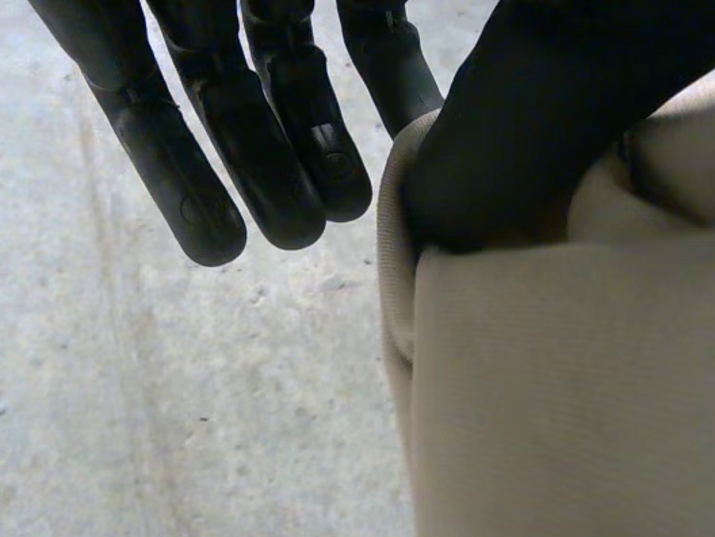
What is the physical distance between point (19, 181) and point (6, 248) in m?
0.092

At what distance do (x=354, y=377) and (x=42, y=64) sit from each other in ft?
2.026

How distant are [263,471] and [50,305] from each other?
1.078 feet

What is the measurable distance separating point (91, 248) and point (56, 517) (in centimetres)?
30.9

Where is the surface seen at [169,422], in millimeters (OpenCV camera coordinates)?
(-228, 186, 646)

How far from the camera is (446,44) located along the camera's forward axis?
3.288 ft

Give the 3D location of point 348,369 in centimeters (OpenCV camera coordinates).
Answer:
(-1.3, 14.4, 76.7)

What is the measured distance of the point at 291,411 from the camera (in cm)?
71.3

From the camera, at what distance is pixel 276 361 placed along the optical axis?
726mm

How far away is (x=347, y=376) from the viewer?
0.763 m

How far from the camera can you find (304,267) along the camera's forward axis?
2.581 feet

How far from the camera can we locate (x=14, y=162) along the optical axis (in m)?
0.665

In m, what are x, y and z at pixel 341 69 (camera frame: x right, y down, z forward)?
(-0.026, -0.337, 0.890)

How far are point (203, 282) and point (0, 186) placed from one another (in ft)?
0.898

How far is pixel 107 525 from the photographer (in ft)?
1.924

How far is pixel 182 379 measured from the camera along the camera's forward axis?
0.667m

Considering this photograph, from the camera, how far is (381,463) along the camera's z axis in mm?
744

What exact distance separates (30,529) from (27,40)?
0.628 m
